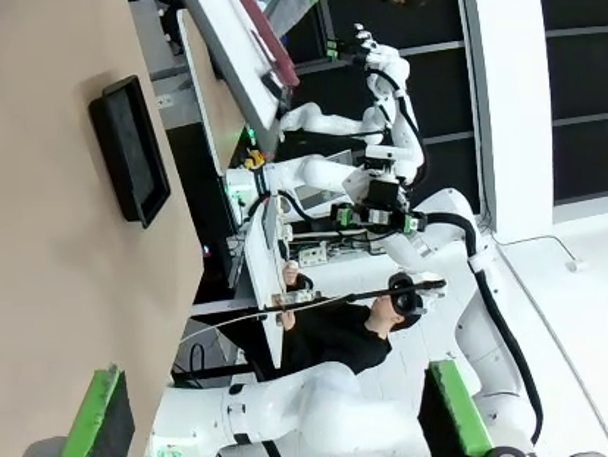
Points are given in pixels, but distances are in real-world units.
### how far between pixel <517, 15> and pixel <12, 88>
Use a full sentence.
As the crow flies, pixel <517, 15> to pixel <12, 88> is 4.52 m.

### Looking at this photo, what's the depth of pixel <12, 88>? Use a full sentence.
From where the picture was taken, pixel <12, 88> is about 0.44 m away.

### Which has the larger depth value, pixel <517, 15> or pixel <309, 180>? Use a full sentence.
Of the two, pixel <517, 15> and pixel <309, 180>, the farther is pixel <517, 15>.

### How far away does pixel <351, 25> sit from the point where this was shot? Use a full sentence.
The depth at pixel <351, 25> is 4.38 m.

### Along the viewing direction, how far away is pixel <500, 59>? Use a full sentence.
The distance from the camera to pixel <500, 59> is 4.22 m.

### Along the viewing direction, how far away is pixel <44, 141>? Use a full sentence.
Pixel <44, 141> appears at a camera distance of 0.49 m.

